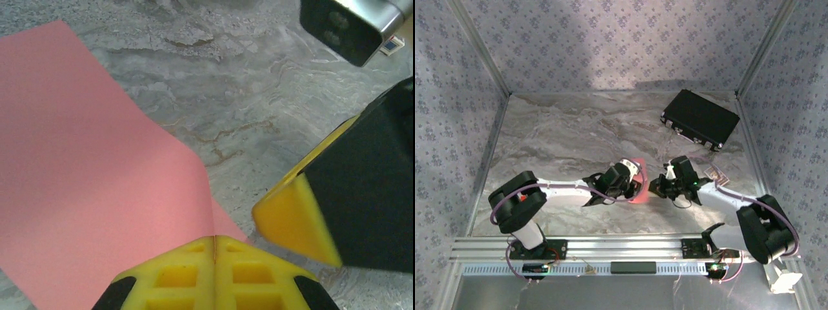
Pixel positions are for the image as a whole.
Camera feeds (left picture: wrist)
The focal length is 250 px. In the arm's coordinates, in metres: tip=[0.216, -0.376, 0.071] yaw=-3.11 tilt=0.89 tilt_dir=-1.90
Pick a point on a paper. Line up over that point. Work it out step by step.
Paper: at (97, 180)
Spot straight below the gripper: (175, 251)
Gap right in the picture: about -0.045 m
Gap up in the picture: about 0.035 m
Picture right, in the arm's axes = (cos(yaw), sin(yaw)) = (cos(-3.11), sin(-3.11)) = (-1.000, -0.032)
Picture up, in the arm's axes = (-sin(yaw), cos(yaw)) = (0.032, -1.000)
Move = gap right * picture right + gap up * picture up = -0.045 * (-1.000, -0.032) + 0.035 * (0.032, -1.000) = (0.046, -0.034) m
Goal = tip + move = (0.216, -0.376) + (0.046, -0.034) = (0.262, -0.410) m
Distance to move = sqrt(0.046^2 + (-0.034)^2) = 0.057 m
Already lined up (within 0.02 m)? 0.057 >= 0.02, so no
